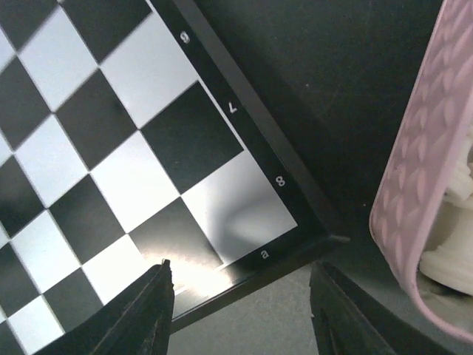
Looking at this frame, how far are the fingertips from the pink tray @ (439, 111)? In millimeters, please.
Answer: About 73 mm from the pink tray.
